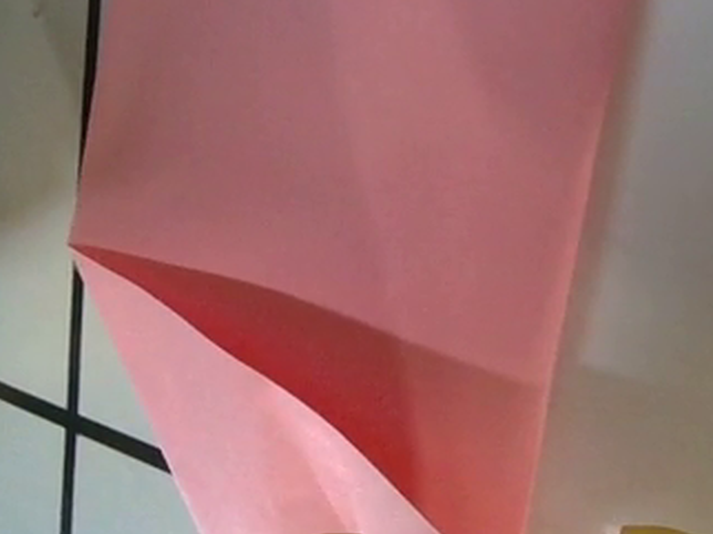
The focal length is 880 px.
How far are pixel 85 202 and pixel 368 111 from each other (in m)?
0.071

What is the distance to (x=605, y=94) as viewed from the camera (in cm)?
10.9

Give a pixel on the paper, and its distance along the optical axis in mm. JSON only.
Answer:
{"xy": [386, 47], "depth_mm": 131}

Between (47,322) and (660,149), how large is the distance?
13.4 cm

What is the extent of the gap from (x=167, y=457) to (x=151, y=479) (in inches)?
0.41

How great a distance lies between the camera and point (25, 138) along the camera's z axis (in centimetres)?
19.1

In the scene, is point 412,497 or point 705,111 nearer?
point 705,111

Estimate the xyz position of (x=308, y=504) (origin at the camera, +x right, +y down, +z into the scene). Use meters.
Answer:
(-0.007, 0.038, 0.143)

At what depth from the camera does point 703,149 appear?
0.335ft

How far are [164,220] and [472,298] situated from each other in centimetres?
6.6

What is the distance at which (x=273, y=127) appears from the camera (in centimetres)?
14.6

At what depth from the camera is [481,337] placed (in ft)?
0.405

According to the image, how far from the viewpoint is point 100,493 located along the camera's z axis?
18.2 centimetres

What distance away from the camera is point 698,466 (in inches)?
4.12

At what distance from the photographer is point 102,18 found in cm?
17.2

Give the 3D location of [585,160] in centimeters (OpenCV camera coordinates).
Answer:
(3.0, -1.4, 11.2)

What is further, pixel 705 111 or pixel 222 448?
pixel 222 448

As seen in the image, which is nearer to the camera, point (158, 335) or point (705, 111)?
point (705, 111)
